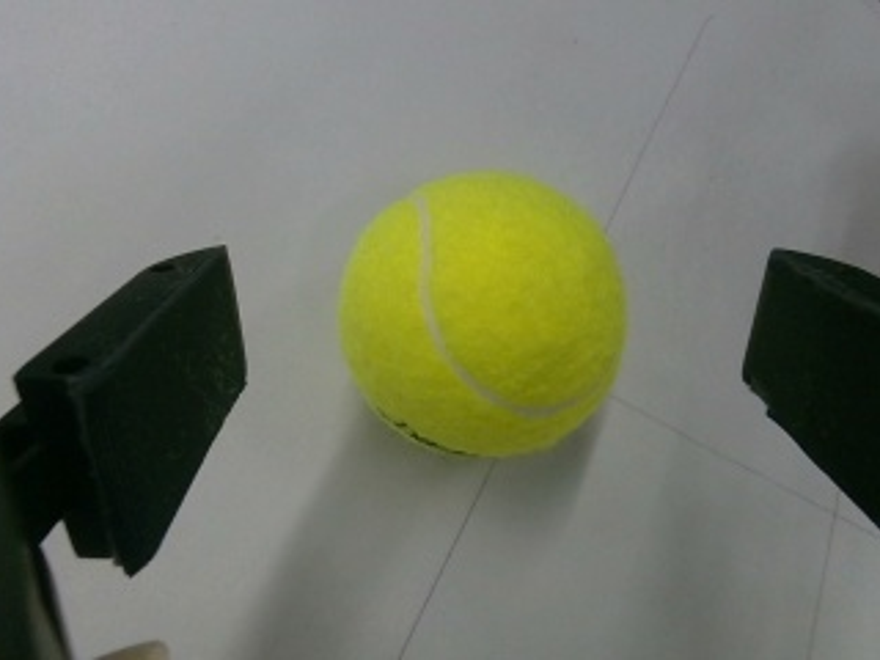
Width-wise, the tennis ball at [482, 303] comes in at 59 mm.
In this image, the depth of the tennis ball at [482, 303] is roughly 110 mm.
